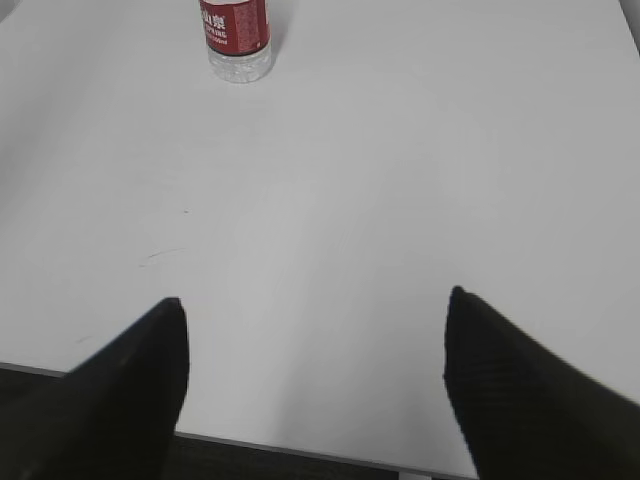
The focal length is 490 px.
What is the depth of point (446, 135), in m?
0.47
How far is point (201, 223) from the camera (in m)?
0.40
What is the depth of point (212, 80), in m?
0.50
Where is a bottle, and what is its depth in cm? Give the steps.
Location: (236, 24)
Endpoints: (207, 42), (269, 38)
Span in pixels = sqrt((269 - 207)^2 + (42 - 38)^2) = 62 px
Real span: about 5.8 cm
Depth = focal length * real span / span in pixels = 490 * 5.8 / 62 = 45.8 cm
